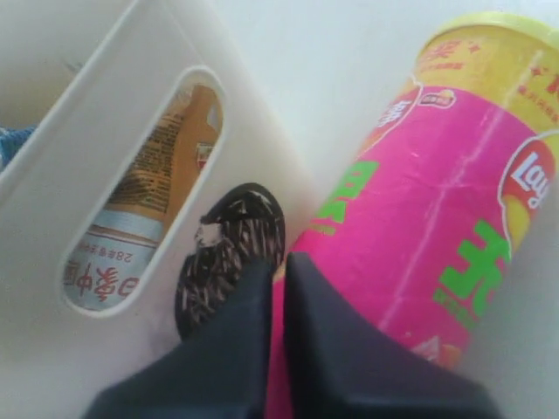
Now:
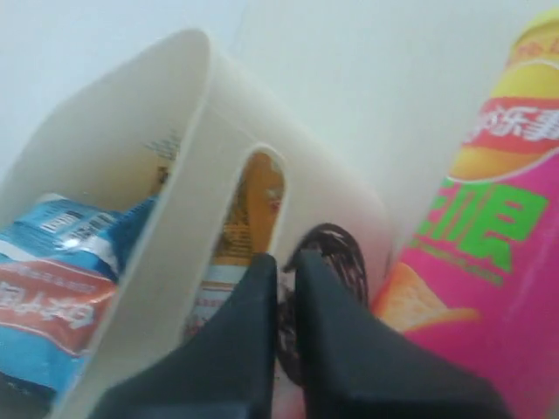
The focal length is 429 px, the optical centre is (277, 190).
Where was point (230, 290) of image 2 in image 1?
[131, 241]
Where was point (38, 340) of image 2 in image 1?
out of view
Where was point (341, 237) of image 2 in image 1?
[269, 204]
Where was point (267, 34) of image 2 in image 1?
out of view
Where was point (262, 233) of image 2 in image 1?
[182, 187]
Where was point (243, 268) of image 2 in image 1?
[152, 220]
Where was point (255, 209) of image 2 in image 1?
[180, 160]
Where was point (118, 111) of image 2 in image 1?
[42, 15]
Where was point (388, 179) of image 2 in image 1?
[326, 160]
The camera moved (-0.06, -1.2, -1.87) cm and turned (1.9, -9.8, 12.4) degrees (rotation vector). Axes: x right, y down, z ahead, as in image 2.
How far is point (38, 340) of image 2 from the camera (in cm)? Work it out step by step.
In image 1: out of view, so can't triangulate
Estimated depth ≈ 18.1 cm
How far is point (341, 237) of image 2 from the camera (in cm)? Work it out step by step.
In image 1: (269, 204)
Lens distortion: small
Without the rotation = (269, 204) rotated by (-1.9, 9.8, -12.4) degrees = (347, 212)
Disparity in y = 212 − 237 = -25 px
Pixels from centre = 212 − 190 = 22 px
Depth = (focal length × move down − pixels from centre × move ahead) / disparity = (429 × (-1.2) − 22 × (-1.87)) / (-25) = (-514.8 − (-41.14)) / (-25) = -473.66 / (-25) = 18.9 cm
